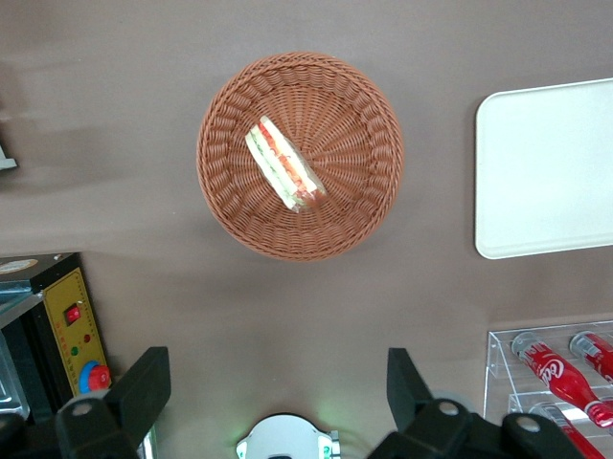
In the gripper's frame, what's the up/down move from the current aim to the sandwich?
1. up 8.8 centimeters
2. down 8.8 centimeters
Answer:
1. up 8.8 centimeters
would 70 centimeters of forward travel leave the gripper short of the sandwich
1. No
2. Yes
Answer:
1. No
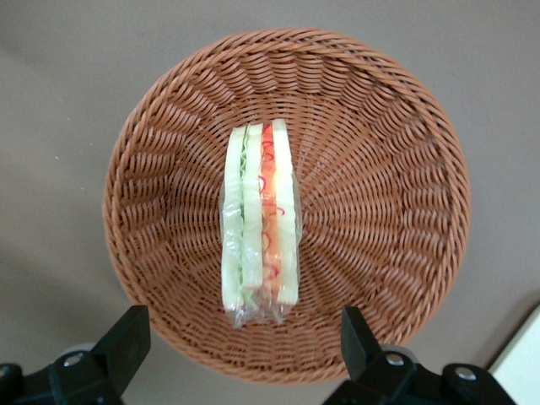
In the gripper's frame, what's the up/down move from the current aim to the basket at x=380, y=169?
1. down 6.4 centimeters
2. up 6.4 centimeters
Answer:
2. up 6.4 centimeters
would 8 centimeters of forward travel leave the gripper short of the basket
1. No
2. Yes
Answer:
2. Yes
